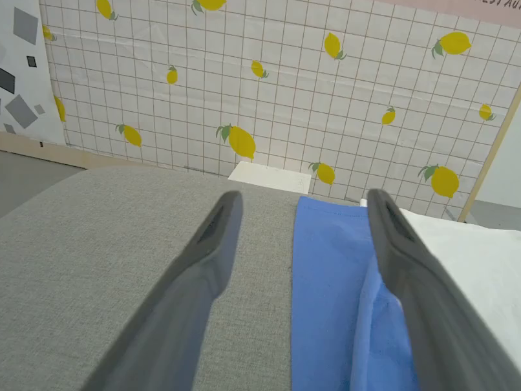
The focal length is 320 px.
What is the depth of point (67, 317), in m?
0.21
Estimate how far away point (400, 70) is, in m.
0.77
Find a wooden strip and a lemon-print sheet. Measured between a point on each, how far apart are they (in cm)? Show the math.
Wooden strip: at (472, 198), depth ~ 88.1 cm
Lemon-print sheet: at (219, 68), depth ~ 82.3 cm
Offset across the image ~ 76.9 cm
Depth offset = 88.1 - 82.3 = 5.8 cm
Distance = sqrt(offset across the image**2 + depth offset**2) = sqrt(76.9**2 + 5.8**2) = 77.1 cm
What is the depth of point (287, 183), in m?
0.86
